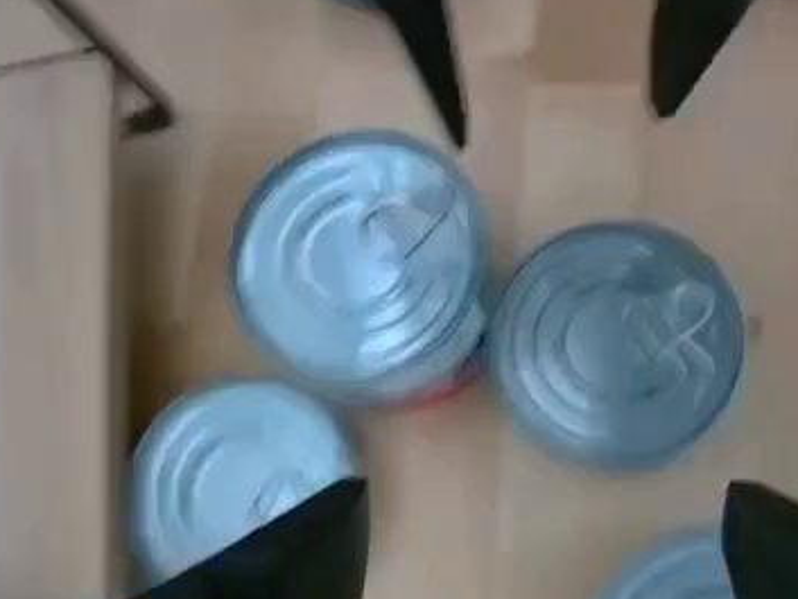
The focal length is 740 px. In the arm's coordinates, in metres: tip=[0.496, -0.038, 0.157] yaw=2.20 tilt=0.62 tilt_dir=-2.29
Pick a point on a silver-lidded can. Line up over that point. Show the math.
Silver-lidded can: at (616, 353)
Spot straight below the gripper: (586, 550)
Gap right in the picture ≈ 0.014 m
Gap up in the picture ≈ 0.064 m
Picture right, in the arm's axes = (cos(yaw), sin(yaw)) = (cos(2.20), sin(2.20)) = (-0.589, 0.808)
Picture up, in the arm's axes = (-sin(yaw), cos(yaw)) = (-0.808, -0.589)
Move = gap right × picture right + gap up × picture up = 0.014 × (-0.589, 0.808) + 0.064 × (-0.808, -0.589) = (-0.060, -0.026) m
Target = tip + move = (0.496, -0.038) + (-0.060, -0.026) = (0.436, -0.064) m
Length of the move = √((-0.060)² + (-0.026)²) = 0.065 m
Already lined up (within 0.02 m)? 0.065 ≥ 0.02, so no
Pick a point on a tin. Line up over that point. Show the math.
Tin: at (243, 448)
Spot straight below the gripper: (586, 550)
Gap right in the picture ≈ -0.120 m
Gap up in the picture ≈ 0.036 m
Picture right, in the arm's axes = (cos(yaw), sin(yaw)) = (cos(2.20), sin(2.20)) = (-0.589, 0.808)
Picture up, in the arm's axes = (-sin(yaw), cos(yaw)) = (-0.808, -0.589)
Move = gap right × picture right + gap up × picture up = -0.120 × (-0.589, 0.808) + 0.036 × (-0.808, -0.589) = (0.042, -0.118) m
Target = tip + move = (0.496, -0.038) + (0.042, -0.118) = (0.538, -0.156) m
Length of the move = √(0.042² + (-0.118)²) = 0.125 m
Already lined up (within 0.02 m)? 0.125 ≥ 0.02, so no
